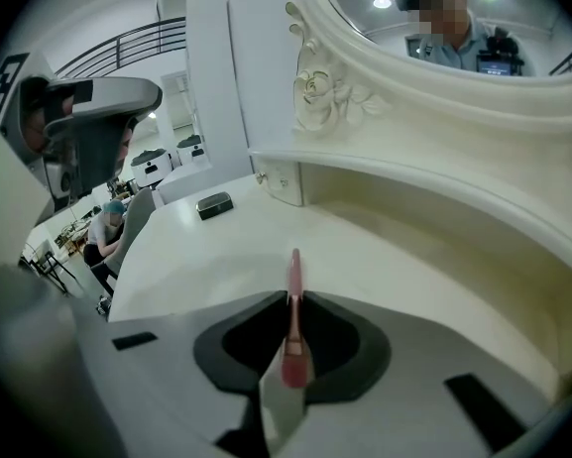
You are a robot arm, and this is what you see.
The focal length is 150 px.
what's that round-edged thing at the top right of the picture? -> a mirror in a cream frame
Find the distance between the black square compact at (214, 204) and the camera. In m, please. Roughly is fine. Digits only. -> 0.25
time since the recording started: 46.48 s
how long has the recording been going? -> 46.48 s
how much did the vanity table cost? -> i can't tell the price of the table from a photo.
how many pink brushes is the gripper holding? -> it's holding one pink brush.
